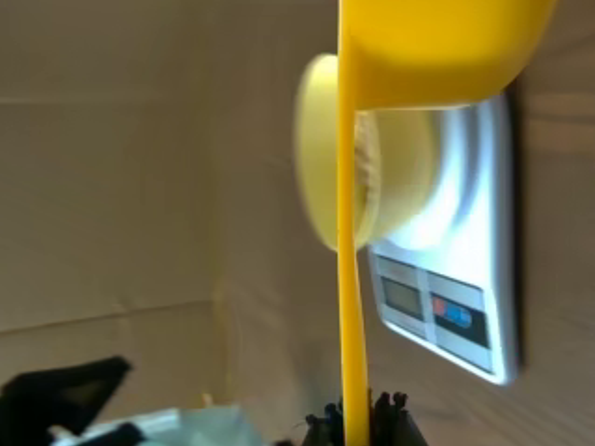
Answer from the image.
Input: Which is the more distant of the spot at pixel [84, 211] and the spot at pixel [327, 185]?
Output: spot at pixel [84, 211]
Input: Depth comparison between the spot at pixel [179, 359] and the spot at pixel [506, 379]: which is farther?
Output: spot at pixel [179, 359]
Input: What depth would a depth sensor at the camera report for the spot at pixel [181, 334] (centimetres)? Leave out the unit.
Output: 115.2
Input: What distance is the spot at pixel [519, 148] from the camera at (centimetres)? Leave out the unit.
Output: 33.3
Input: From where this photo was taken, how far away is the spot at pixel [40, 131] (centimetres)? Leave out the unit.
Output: 104.1
